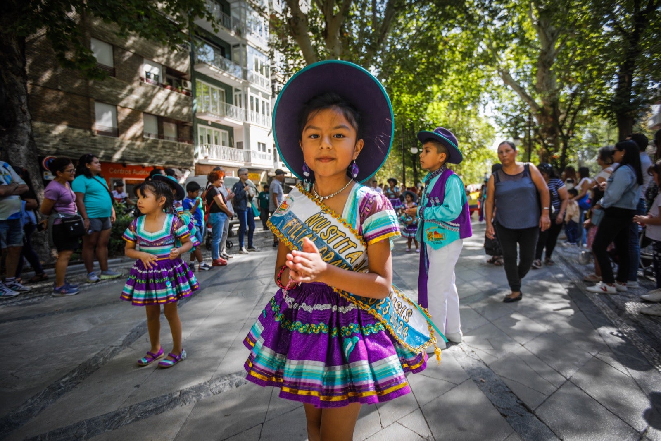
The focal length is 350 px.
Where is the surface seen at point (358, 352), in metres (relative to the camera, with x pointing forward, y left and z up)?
(1.39, -0.11, -0.52)

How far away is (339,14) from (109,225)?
8.65m

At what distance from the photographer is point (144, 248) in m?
3.18

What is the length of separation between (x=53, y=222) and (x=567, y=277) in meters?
8.38

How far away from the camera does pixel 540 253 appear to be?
642cm

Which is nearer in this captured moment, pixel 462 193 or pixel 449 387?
pixel 449 387

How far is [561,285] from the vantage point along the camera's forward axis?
5508 mm

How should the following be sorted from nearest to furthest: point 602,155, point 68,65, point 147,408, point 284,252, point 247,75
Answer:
1. point 284,252
2. point 147,408
3. point 602,155
4. point 68,65
5. point 247,75

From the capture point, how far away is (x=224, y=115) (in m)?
26.7

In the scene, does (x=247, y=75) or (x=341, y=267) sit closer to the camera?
(x=341, y=267)

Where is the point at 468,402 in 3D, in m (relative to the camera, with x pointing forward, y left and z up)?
(2.53, -0.99, -1.31)

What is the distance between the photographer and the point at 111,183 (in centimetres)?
1859

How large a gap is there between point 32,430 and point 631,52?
32.3ft

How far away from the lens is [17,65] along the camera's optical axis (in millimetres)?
7770

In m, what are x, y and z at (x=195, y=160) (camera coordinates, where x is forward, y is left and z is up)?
(24.20, 9.29, 4.11)

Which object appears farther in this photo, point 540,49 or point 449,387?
point 540,49

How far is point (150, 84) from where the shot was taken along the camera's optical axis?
20.3 meters

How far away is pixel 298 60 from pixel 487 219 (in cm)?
1452

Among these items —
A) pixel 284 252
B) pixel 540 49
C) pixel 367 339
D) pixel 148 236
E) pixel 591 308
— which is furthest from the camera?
pixel 540 49

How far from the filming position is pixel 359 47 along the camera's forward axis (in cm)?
1205

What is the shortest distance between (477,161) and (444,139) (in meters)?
49.0

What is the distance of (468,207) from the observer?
3.52 metres

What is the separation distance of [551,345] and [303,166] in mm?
3175
